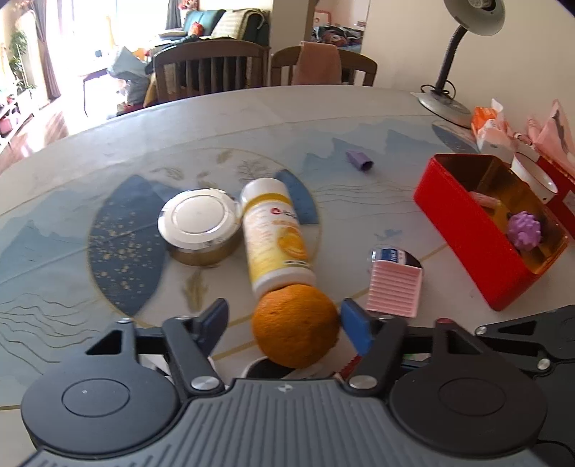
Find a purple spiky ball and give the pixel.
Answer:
(523, 234)

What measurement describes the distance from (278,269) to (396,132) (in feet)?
1.282

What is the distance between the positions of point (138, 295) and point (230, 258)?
0.086 m

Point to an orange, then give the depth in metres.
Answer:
[294,325], 0.144 metres

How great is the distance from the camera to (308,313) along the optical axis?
0.481 feet

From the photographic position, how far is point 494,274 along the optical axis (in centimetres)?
20.0

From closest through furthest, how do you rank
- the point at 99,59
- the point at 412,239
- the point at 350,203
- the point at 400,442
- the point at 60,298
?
the point at 400,442
the point at 60,298
the point at 412,239
the point at 350,203
the point at 99,59

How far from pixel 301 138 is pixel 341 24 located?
15.783 feet

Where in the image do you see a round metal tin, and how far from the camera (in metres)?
(199,224), 0.216 metres

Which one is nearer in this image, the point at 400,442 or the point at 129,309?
the point at 400,442

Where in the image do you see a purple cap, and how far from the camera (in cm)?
(360,160), 32.3 cm

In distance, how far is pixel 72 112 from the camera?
230.0cm

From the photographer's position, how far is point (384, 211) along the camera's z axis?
28.2 centimetres

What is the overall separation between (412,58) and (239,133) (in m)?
0.862

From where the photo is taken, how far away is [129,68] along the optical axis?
1.589 meters

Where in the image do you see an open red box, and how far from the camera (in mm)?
[464,234], 233 mm

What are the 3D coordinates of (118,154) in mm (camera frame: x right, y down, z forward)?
(-240, -123, 321)

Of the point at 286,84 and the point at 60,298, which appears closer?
the point at 60,298

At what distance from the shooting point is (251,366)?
6.50 inches

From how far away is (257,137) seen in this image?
1.183 feet

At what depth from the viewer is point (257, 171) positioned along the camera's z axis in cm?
30.7

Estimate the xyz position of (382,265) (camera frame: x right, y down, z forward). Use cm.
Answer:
(8.0, 2.1, 21.1)

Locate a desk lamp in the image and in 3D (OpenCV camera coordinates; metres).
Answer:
(447, 64), at (0.433, -0.466, 0.506)
